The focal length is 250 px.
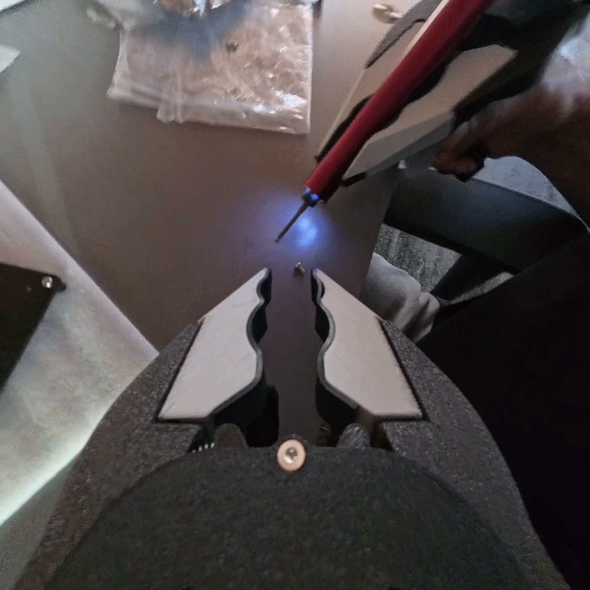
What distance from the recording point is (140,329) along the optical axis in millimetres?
153

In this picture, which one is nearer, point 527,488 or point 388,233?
point 527,488

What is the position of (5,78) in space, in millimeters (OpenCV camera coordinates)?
(-234, -175, 200)

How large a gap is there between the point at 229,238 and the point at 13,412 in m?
0.151

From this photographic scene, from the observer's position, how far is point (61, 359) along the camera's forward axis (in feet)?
0.459

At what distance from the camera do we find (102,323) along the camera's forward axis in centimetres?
14.9

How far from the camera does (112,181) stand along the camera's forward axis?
0.182m

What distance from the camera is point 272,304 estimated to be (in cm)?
16.7

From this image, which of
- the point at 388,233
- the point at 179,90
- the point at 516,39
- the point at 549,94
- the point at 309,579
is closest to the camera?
the point at 309,579

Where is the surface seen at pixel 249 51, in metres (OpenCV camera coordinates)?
(-0.044, -0.235, 0.239)

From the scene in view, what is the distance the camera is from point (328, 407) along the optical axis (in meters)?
0.075

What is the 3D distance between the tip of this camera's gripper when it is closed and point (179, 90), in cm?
20.1

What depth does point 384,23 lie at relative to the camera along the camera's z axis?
28.2 centimetres

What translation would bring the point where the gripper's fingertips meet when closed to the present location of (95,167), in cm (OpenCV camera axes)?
(-14.9, -8.1, 3.2)

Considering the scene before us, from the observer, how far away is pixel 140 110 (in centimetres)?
20.6

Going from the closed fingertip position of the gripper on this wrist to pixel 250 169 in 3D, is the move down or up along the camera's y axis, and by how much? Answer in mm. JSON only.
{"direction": "up", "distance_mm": 86}

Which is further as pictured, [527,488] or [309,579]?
[527,488]

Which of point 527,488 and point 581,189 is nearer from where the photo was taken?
point 527,488

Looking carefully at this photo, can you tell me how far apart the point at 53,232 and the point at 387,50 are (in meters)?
0.248

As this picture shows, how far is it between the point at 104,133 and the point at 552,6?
0.287 meters

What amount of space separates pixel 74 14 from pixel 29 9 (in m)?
0.038

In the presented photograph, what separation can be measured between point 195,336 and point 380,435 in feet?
0.214

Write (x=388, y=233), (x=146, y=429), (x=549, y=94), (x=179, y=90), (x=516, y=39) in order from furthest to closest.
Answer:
(x=388, y=233) > (x=179, y=90) > (x=549, y=94) > (x=516, y=39) > (x=146, y=429)

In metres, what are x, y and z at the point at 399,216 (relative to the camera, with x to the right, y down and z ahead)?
(0.108, -0.082, 0.258)

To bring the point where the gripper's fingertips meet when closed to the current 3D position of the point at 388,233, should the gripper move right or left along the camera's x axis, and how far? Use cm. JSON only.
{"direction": "right", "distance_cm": 39.2}

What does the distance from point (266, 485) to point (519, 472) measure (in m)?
0.182

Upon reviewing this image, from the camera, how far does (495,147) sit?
8.32 inches
